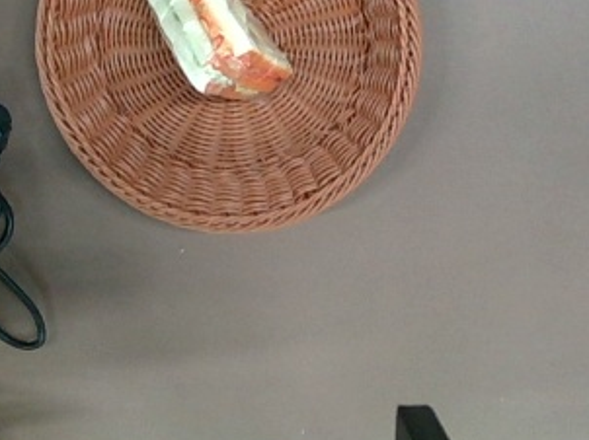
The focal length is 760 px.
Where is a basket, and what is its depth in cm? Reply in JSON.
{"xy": [104, 143], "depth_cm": 60.3}
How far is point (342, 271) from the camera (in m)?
0.664
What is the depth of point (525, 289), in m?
0.668
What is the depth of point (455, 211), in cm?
65.2
